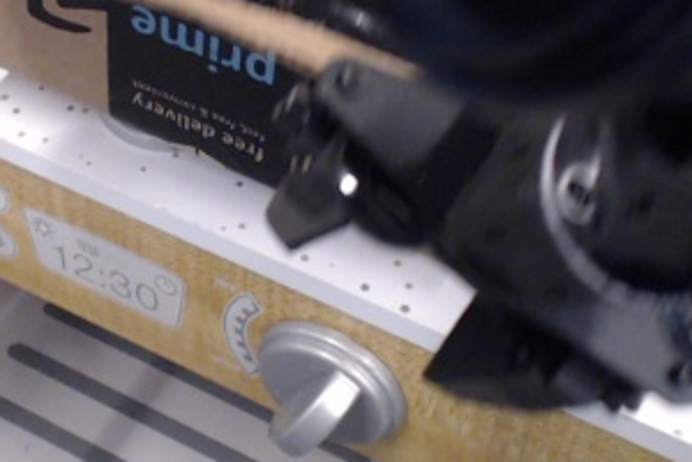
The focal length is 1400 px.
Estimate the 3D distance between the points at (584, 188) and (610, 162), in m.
0.006
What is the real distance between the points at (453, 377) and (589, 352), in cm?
5.3
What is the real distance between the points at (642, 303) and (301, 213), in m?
0.087
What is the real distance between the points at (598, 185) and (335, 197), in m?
0.066
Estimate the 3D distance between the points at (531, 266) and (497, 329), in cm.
6.8
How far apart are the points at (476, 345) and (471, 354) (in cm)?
0.3
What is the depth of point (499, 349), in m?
0.316
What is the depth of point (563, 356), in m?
0.295
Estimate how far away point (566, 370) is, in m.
0.292
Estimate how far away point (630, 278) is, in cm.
23.3
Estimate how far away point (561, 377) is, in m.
0.292
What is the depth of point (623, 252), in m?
0.225
